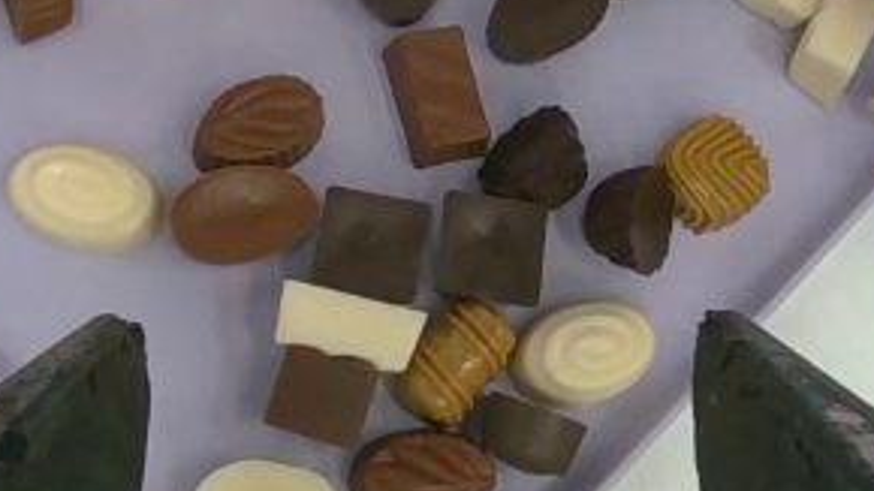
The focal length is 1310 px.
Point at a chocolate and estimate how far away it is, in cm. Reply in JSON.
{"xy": [435, 91], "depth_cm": 34.2}
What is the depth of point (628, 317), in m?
0.337
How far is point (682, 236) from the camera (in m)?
0.357
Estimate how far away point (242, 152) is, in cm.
33.1
